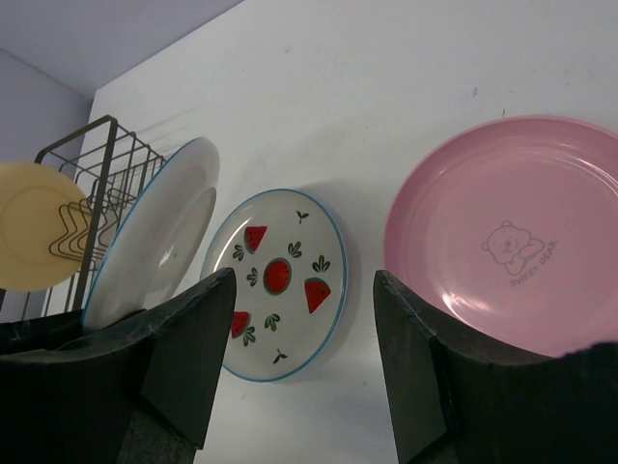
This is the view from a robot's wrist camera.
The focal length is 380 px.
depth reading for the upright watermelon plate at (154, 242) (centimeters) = 25.0
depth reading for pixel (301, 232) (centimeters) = 40.8
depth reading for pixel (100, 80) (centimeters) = 83.2
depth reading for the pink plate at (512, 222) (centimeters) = 29.9
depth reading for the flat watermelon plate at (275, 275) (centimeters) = 41.5
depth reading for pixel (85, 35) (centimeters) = 71.0
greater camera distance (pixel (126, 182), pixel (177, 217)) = pixel (126, 182)
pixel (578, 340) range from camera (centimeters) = 25.3
